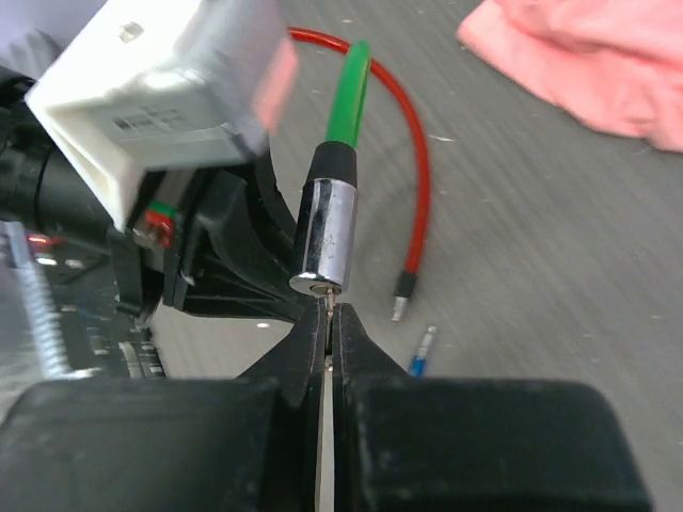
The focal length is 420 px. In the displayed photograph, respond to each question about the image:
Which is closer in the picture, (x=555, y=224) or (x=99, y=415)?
(x=99, y=415)

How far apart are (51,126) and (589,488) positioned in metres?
0.12

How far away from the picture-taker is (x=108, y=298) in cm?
47.2

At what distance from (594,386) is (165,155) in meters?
0.39

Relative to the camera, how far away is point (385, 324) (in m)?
0.41

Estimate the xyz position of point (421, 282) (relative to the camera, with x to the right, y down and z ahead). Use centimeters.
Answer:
(8.3, 2.1, 40.9)

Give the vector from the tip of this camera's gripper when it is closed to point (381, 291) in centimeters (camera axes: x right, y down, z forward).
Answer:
(4.7, 1.3, 26.5)

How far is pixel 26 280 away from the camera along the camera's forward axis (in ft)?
1.64

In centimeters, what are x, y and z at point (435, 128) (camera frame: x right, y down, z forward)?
(10.7, -14.1, 44.6)

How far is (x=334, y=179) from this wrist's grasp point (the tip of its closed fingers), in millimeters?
48

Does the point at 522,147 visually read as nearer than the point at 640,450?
No

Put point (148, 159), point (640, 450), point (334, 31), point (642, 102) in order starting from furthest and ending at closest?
point (334, 31) → point (642, 102) → point (640, 450) → point (148, 159)

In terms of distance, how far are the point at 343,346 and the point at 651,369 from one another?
0.37 metres

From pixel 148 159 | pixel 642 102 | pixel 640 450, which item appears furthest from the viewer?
pixel 642 102

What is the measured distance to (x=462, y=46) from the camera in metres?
0.46

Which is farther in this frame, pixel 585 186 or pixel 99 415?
pixel 585 186

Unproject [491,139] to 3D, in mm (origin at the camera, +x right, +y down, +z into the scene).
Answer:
(161, -126, 431)

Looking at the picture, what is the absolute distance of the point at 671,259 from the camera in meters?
0.37

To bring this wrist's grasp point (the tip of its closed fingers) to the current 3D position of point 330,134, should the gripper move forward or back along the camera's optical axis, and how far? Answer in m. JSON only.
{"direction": "forward", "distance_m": 0.019}

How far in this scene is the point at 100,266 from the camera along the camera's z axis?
0.48 meters

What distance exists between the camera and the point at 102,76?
0.09 meters

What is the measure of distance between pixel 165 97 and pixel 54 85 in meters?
0.03

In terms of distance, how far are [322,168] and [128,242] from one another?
0.239 ft

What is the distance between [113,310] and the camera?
467 mm

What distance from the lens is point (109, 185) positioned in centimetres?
11.2

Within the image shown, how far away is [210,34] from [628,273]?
0.41m

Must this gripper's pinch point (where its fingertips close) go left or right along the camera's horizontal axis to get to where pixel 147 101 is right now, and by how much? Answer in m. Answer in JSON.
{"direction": "left", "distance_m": 0.037}
